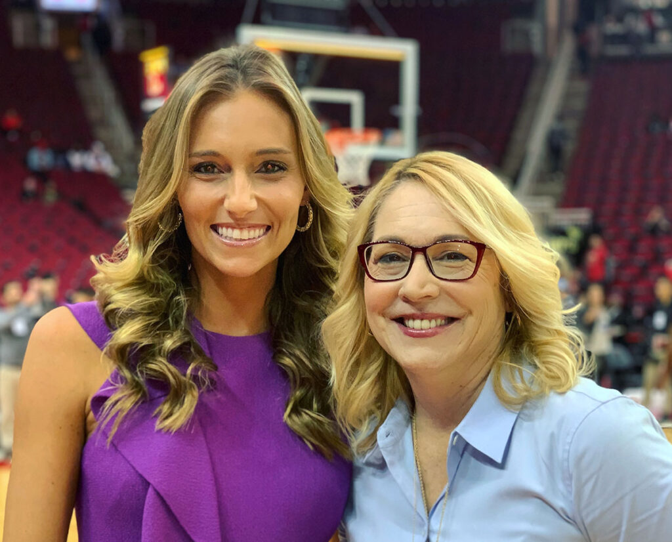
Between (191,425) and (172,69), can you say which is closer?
(191,425)

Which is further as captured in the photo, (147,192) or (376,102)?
(376,102)

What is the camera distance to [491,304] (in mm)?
1459

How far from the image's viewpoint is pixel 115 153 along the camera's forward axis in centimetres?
1441

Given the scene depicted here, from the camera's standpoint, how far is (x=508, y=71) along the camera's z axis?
16359 mm

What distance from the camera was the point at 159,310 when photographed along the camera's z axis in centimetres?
163

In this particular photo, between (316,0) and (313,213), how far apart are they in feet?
23.3

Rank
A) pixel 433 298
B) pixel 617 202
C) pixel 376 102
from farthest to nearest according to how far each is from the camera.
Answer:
pixel 376 102
pixel 617 202
pixel 433 298

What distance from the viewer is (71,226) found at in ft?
38.7

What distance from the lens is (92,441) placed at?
4.98 feet

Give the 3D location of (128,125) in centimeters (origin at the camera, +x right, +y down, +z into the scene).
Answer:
(-400, -282, 1502)

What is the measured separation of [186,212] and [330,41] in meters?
6.29

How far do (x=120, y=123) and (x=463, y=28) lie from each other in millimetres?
7856

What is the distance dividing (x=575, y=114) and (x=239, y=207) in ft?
48.3

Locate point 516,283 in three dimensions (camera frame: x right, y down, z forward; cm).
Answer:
(33, 2, 144)

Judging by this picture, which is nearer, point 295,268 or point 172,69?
point 295,268

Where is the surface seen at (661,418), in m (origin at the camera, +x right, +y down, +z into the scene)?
(2.73, 1.23, 6.51)

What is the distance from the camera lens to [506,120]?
1537 centimetres

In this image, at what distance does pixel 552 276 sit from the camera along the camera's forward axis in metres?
1.48

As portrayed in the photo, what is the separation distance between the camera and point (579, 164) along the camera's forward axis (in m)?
13.5

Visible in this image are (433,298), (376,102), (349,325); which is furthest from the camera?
(376,102)

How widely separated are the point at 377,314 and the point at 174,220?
0.49 metres

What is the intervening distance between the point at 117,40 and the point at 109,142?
3.29m
